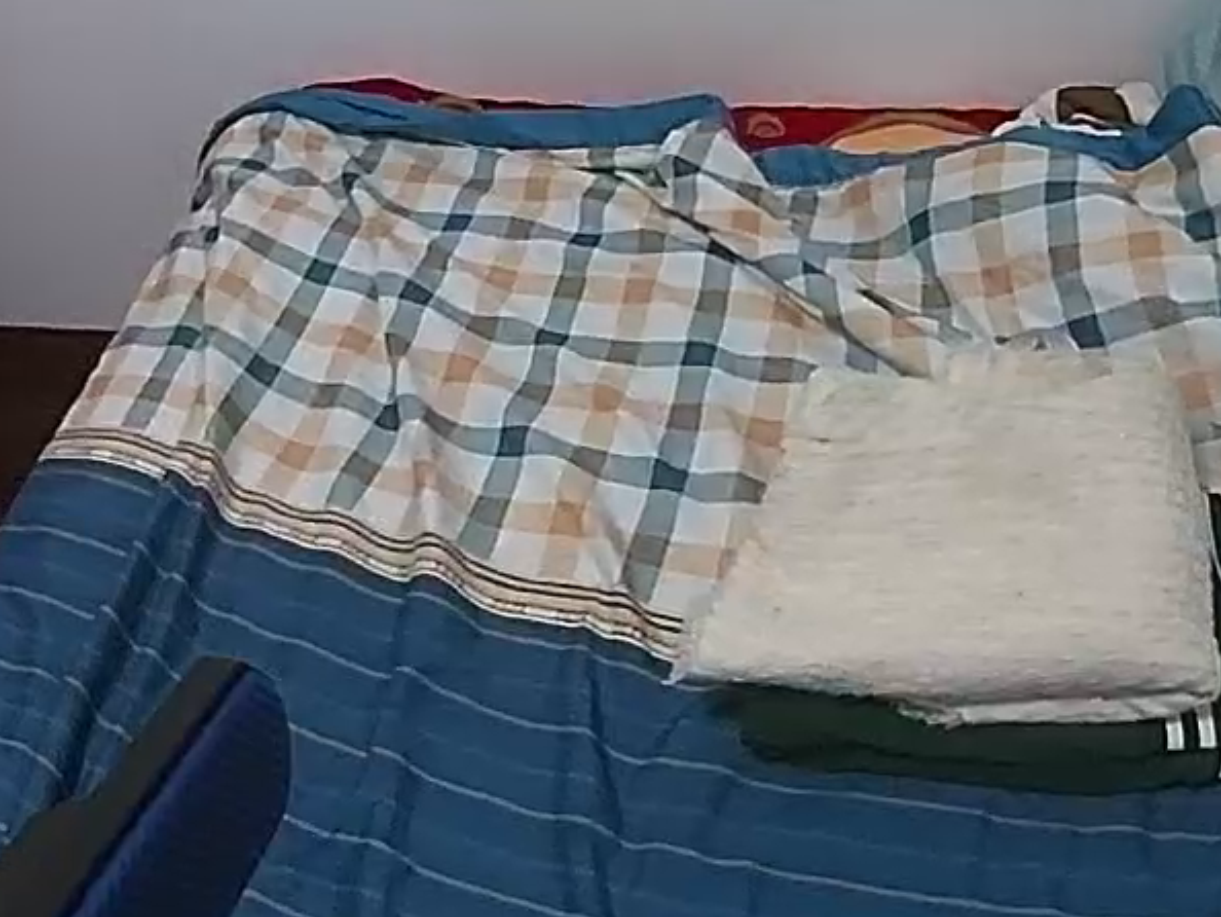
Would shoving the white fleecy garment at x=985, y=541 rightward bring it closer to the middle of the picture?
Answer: No
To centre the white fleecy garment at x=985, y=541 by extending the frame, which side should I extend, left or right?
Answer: Right
